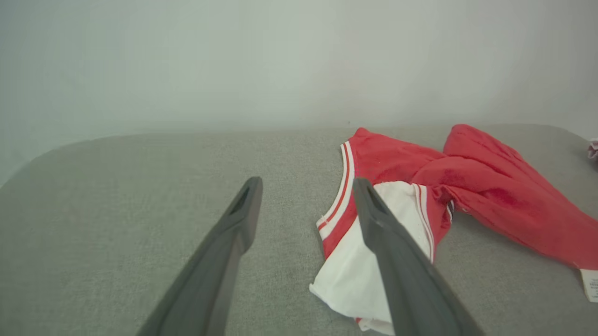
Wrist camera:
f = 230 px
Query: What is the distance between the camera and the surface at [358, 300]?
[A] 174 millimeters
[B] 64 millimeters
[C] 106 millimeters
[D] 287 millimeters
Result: A
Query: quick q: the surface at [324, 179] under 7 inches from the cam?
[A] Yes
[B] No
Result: B
